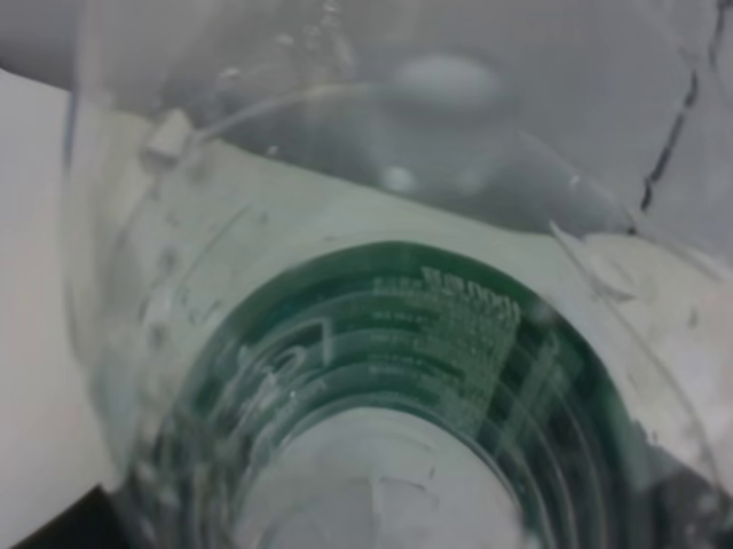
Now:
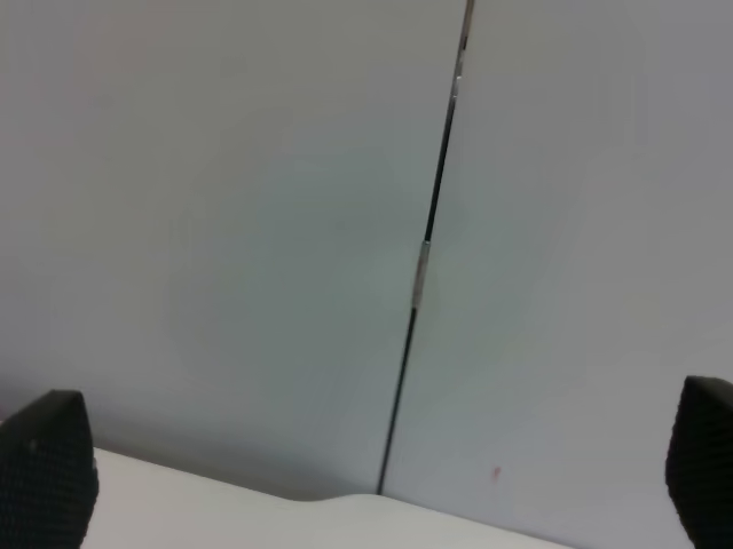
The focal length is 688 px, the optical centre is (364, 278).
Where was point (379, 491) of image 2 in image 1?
[632, 228]
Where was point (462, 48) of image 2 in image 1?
out of view
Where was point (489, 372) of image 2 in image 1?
out of view
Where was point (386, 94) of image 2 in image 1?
out of view
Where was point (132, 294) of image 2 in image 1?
out of view
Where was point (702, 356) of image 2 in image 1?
out of view
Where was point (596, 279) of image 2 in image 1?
out of view
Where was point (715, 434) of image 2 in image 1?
on the gripper
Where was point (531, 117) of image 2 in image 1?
out of view
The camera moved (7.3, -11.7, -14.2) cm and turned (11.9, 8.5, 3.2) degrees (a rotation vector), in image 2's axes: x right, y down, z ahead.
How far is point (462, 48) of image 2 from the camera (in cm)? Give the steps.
In image 1: out of view, so can't triangulate
Estimated depth ≈ 40.2 cm
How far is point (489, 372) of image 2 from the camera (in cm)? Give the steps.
In image 1: out of view, so can't triangulate
Estimated depth ≈ 47.0 cm
